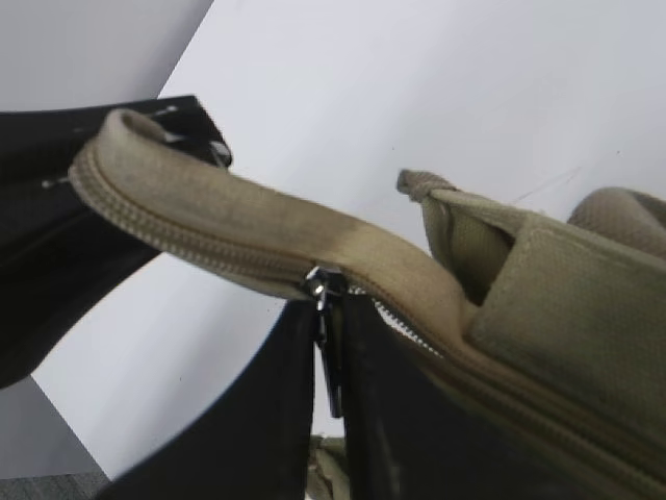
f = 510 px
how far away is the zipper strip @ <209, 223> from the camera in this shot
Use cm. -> 10.5 centimetres
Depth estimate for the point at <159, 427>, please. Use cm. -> 42.0 centimetres
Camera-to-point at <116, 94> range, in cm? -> 57.5 centimetres
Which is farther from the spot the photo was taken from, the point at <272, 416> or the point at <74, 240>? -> the point at <74, 240>
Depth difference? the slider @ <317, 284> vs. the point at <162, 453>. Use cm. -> 4.8 centimetres
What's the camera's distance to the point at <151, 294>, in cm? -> 46.5 centimetres
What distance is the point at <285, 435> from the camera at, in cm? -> 6.8 centimetres
